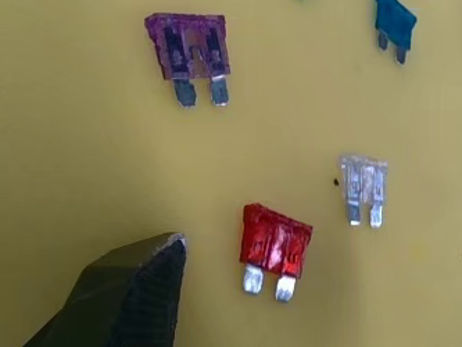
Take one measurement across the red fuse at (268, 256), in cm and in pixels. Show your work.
Physical size ≈ 1.8 cm
Opposite edges: (260, 290), (280, 213)
Size in pixels = √((280 - 260)² + (290 - 213)²) = 80 px
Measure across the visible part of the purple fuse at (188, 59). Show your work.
Physical size ≈ 2.0 cm
Opposite edges: (185, 13), (192, 106)
Size in pixels = √((192 - 185)² + (106 - 13)²) = 93 px
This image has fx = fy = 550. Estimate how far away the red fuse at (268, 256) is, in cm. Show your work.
Distance from the camera = focal length · physical size / size in pixels = 550 · 1.8 / 80 = 12.4 cm
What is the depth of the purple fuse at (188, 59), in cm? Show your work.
Distance from the camera = focal length · physical size / size in pixels = 550 · 2.0 / 93 = 11.8 cm
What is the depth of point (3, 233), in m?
0.09
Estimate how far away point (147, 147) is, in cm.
10.5
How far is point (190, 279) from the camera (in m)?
0.11
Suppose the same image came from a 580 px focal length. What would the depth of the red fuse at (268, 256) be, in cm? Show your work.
Distance from the camera = focal length · physical size / size in pixels = 580 · 1.8 / 80 = 13.1 cm
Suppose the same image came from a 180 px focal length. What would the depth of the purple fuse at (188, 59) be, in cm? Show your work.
Distance from the camera = focal length · physical size / size in pixels = 180 · 2.0 / 93 = 3.9 cm
